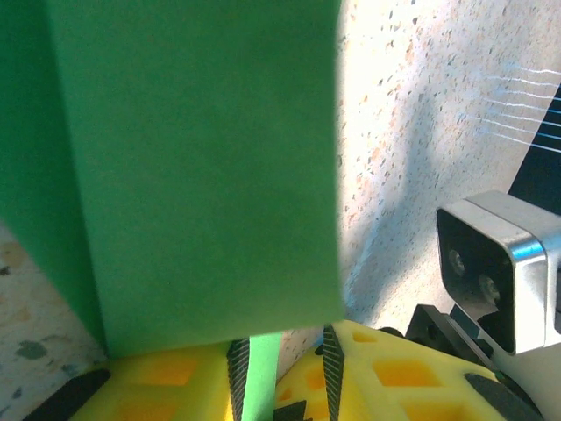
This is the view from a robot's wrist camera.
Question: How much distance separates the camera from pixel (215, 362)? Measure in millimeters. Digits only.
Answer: 66

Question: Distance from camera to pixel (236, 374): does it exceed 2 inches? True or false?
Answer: true

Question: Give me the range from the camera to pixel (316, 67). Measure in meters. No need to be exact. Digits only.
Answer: 0.05

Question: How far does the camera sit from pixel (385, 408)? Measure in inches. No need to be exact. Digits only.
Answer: 2

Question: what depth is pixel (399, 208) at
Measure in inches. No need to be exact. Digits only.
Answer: 6

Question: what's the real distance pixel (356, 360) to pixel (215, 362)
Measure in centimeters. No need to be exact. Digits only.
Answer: 3

